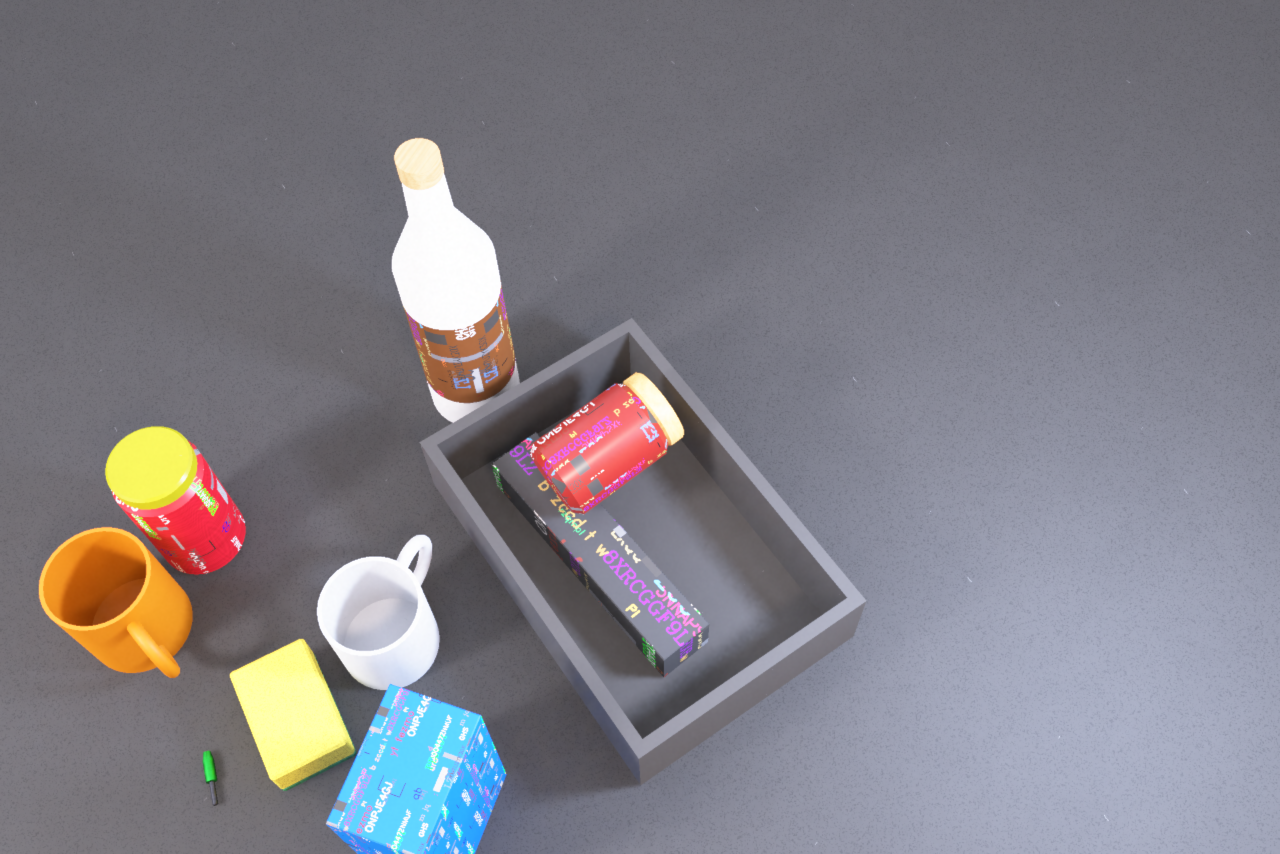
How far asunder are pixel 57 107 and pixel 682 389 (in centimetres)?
71.9

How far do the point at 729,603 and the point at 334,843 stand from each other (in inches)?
13.47

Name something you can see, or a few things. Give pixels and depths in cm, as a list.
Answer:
- mug (381, 617): 102.0 cm
- plug (210, 774): 95.9 cm

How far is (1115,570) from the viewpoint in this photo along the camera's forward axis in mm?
1032

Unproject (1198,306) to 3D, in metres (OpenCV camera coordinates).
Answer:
(0.492, -0.106, 1.150)

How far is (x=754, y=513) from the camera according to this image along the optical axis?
102.7cm

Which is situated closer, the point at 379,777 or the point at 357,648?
the point at 379,777

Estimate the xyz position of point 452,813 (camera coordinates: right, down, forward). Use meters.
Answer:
(-0.120, 0.247, 0.833)

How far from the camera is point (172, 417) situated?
1.115 metres

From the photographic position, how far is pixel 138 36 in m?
1.332

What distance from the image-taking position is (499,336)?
1019mm

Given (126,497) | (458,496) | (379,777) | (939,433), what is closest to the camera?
(379,777)

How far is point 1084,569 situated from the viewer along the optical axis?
1032 mm

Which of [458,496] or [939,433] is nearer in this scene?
[458,496]

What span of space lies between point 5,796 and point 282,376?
1.287 feet

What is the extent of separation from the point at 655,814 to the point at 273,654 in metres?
0.307

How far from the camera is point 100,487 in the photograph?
3.555 feet

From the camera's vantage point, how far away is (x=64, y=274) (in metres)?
1.189
